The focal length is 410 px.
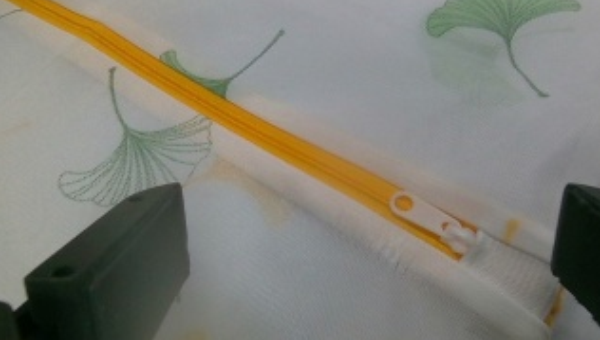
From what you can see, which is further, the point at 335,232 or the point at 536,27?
the point at 536,27

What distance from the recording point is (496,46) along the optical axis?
0.15m

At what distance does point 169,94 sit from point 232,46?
0.104 feet

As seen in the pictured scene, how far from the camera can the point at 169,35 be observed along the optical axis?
18.1 cm

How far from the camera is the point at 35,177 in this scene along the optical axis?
6.38 inches

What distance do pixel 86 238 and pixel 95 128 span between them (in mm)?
104

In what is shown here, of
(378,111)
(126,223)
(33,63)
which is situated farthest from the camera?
(33,63)

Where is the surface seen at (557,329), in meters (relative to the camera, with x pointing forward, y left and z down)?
(0.092, -0.061, 0.038)

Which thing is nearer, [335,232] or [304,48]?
[335,232]

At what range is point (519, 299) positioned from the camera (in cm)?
9.5

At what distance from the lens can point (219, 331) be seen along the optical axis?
0.11 metres

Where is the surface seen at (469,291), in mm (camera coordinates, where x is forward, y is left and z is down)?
(96, -41, 29)

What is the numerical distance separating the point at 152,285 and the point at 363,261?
2.06 inches

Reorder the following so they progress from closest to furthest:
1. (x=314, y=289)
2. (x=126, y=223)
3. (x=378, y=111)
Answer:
(x=126, y=223)
(x=314, y=289)
(x=378, y=111)

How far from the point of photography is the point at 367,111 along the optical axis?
0.489ft

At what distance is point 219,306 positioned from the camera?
0.12m

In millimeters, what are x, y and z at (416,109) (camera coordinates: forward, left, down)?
(145, -42, -22)

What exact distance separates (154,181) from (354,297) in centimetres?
8.0

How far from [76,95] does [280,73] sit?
8.5 cm

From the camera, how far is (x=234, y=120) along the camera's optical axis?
15.6 cm

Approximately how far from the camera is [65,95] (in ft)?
0.58

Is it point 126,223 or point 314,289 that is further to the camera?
point 314,289

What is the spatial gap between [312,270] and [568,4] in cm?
14.3
